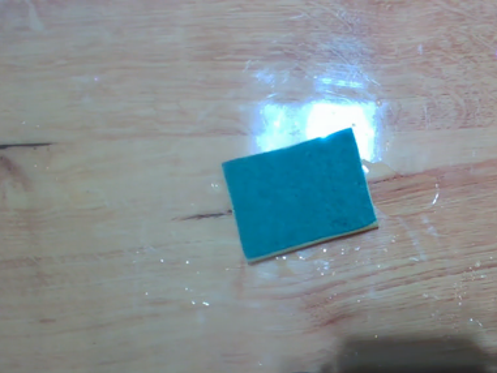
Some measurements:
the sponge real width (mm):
92
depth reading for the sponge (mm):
402
